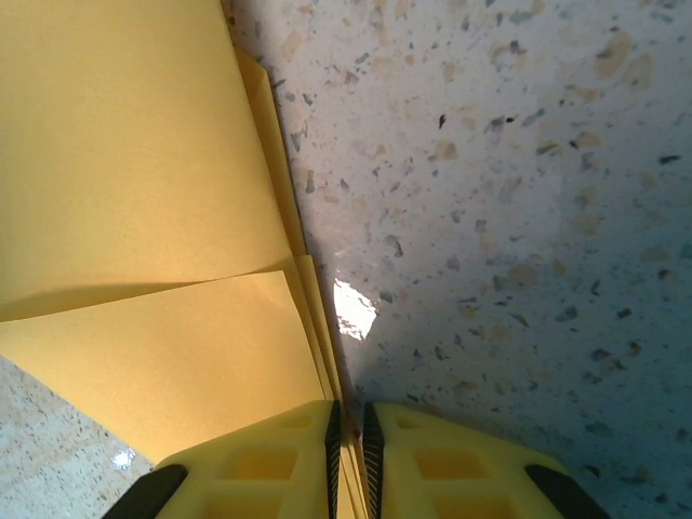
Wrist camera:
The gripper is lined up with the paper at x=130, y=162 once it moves 4.9 centimeters to the left and 5.1 centimeters up.
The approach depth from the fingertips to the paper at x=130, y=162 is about 2.5 centimeters.
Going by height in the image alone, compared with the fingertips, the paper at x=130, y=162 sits higher.
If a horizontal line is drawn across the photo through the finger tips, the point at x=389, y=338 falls above it.
